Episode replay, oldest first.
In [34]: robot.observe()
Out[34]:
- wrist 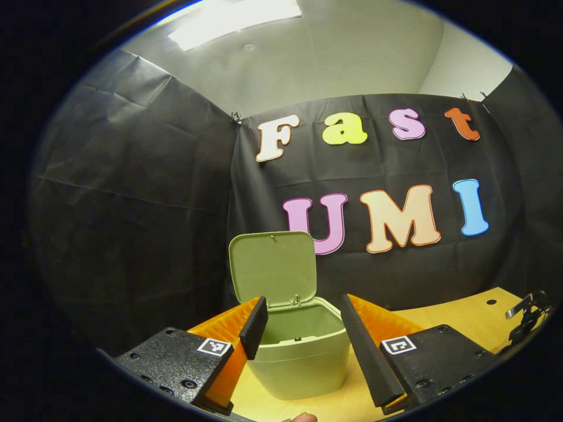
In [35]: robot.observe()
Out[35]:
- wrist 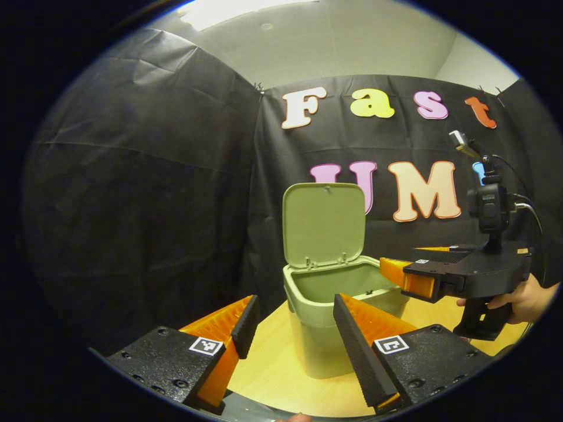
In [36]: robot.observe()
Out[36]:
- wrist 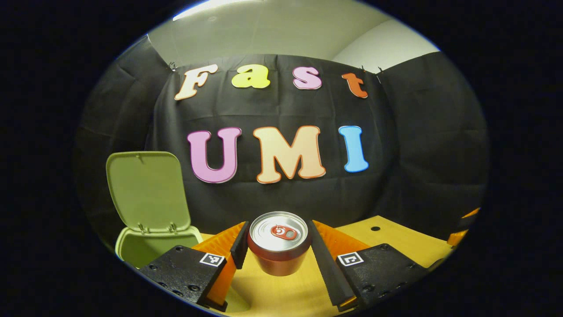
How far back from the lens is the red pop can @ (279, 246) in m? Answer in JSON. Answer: {"value_m": 0.098}
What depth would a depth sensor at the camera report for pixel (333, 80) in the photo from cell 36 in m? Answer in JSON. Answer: {"value_m": 0.718}
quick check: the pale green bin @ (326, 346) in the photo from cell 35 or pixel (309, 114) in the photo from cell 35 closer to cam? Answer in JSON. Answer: {"value": "pale green bin @ (326, 346) in the photo from cell 35"}
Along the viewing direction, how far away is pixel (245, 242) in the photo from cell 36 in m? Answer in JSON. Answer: {"value_m": 0.112}
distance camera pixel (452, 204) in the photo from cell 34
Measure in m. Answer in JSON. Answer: {"value_m": 0.538}
